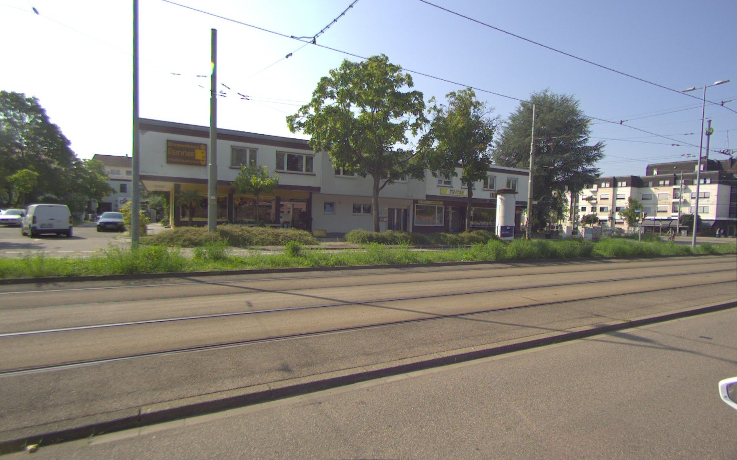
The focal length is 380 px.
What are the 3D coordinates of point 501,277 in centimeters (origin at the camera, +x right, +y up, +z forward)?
(364, -122, 1061)

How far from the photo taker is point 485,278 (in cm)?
1043

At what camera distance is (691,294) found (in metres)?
8.86

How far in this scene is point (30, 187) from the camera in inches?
1378

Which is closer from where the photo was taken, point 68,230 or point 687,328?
point 687,328

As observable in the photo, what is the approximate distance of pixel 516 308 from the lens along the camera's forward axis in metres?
7.15

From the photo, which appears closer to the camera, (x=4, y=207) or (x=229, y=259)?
(x=229, y=259)

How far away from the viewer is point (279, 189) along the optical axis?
29790 mm

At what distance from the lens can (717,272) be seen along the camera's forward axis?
13378 mm

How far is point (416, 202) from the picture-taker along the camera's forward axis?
36.3 meters

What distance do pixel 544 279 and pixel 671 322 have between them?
3956 mm

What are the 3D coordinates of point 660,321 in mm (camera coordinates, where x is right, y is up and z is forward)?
(5114, -1507, 6692)

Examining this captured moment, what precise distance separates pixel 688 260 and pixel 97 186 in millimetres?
72971

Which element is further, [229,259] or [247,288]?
[229,259]

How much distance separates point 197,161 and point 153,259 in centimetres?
1691

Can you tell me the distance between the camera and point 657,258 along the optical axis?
1812 centimetres

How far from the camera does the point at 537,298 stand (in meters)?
8.03

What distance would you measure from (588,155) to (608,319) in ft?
163

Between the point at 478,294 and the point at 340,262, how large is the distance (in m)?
4.57

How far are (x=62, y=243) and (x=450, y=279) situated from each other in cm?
1759

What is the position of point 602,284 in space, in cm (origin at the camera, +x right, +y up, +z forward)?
(614, -132, 1005)

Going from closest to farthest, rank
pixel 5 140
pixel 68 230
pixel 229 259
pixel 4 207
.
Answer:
pixel 229 259 → pixel 68 230 → pixel 5 140 → pixel 4 207

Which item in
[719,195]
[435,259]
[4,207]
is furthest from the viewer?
[719,195]
